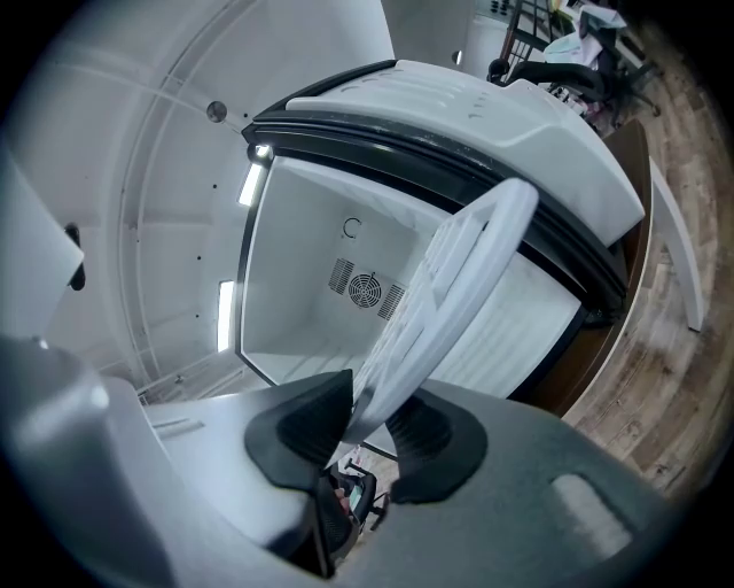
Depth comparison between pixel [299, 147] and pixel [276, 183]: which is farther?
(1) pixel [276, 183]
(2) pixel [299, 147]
1
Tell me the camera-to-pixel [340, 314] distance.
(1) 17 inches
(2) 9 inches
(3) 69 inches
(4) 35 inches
1
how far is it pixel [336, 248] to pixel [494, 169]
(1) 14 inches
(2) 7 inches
1
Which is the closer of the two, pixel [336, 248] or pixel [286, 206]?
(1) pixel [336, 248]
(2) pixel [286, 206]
2
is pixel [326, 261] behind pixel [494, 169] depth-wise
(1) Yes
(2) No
1
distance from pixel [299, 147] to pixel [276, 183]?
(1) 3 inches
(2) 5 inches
1
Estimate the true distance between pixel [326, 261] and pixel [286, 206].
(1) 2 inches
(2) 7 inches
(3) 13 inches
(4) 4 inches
2
